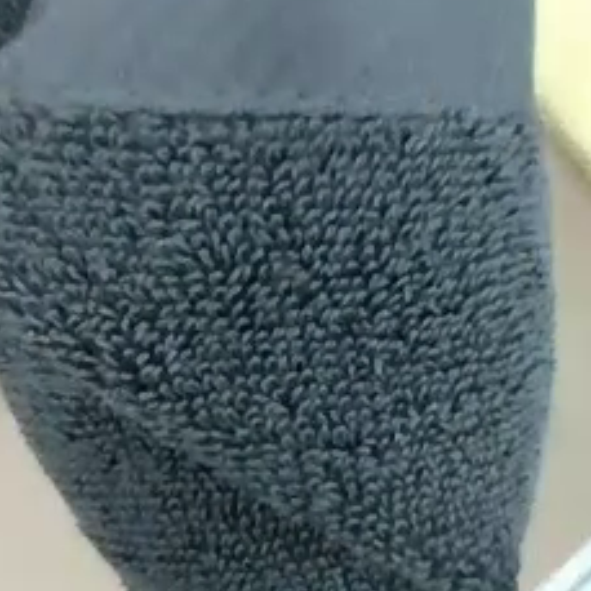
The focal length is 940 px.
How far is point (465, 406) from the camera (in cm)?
9.4
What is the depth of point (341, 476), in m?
0.092
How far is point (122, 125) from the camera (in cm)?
7.7
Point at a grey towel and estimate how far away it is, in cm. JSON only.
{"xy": [205, 150], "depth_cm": 7.9}
